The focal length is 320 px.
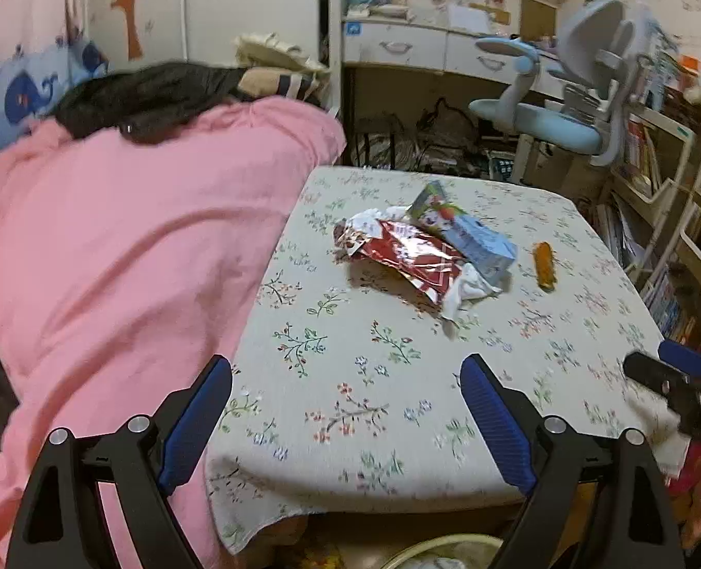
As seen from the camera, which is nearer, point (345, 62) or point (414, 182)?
point (414, 182)

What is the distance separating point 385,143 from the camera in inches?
58.55

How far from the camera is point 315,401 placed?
0.742 feet

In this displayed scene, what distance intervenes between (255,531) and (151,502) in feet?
0.728

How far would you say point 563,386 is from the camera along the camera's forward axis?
0.233 m

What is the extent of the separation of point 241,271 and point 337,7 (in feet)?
3.780

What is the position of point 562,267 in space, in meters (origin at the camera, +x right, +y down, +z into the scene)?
(0.288, -0.020, 0.365)

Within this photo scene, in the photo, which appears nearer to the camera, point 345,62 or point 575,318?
point 575,318

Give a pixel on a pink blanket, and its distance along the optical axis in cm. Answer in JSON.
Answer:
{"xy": [88, 273], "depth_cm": 22.4}

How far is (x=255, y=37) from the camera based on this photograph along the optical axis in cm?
82.3

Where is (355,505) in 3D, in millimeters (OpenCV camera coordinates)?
(4, 166, 197)

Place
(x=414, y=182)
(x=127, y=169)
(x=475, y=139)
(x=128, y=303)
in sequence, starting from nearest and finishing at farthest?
(x=128, y=303) → (x=127, y=169) → (x=414, y=182) → (x=475, y=139)

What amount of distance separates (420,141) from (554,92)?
2.516 feet

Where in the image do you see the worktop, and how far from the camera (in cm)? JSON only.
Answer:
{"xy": [397, 402], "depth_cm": 23.0}

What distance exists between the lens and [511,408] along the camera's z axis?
8.0cm

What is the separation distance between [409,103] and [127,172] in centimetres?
162.8

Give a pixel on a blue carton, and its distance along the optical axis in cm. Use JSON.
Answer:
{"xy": [480, 239], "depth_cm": 30.9}

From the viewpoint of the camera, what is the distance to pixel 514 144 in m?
1.468

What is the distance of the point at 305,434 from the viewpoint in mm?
205

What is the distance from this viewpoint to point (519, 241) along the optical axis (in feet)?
1.339
